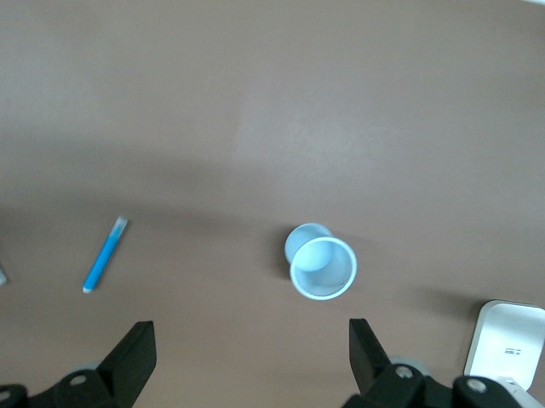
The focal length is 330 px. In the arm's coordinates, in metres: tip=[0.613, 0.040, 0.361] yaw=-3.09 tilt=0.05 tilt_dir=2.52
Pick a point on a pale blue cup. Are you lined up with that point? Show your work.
Pale blue cup: pixel (322, 261)
Going straight down, the gripper lands at: (256, 209)
Error right in the image ≈ 0.104 m
Error up in the image ≈ -0.085 m
Image right, in the arm's axes = (cos(yaw), sin(yaw)) = (cos(-3.09), sin(-3.09)) = (-0.999, -0.052)
Image up, in the arm's axes = (-sin(yaw), cos(yaw)) = (0.052, -0.999)
Move = error right × image right + error up × image up = 0.104 × (-0.999, -0.052) + (-0.085) × (0.052, -0.999) = (-0.108, 0.080) m
Goal = tip + move = (0.613, 0.040) + (-0.108, 0.080) = (0.505, 0.120) m
Distance to move = √((-0.108)² + 0.080²) = 0.134 m
Lined up (within 0.02 m)? 0.134 ≥ 0.02, so no
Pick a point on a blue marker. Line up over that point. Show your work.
Blue marker: pixel (112, 240)
Going straight down, the gripper lands at: (256, 209)
Error right in the image ≈ -0.222 m
Error up in the image ≈ -0.041 m
Image right, in the arm's axes = (cos(yaw), sin(yaw)) = (cos(-3.09), sin(-3.09)) = (-0.999, -0.052)
Image up, in the arm's axes = (-sin(yaw), cos(yaw)) = (0.052, -0.999)
Move = error right × image right + error up × image up = -0.222 × (-0.999, -0.052) + (-0.041) × (0.052, -0.999) = (0.220, 0.053) m
Goal = tip + move = (0.613, 0.040) + (0.220, 0.053) = (0.833, 0.093) m
Distance to move = √(0.220² + 0.053²) = 0.226 m
Already lined up (within 0.02 m)? 0.226 ≥ 0.02, so no
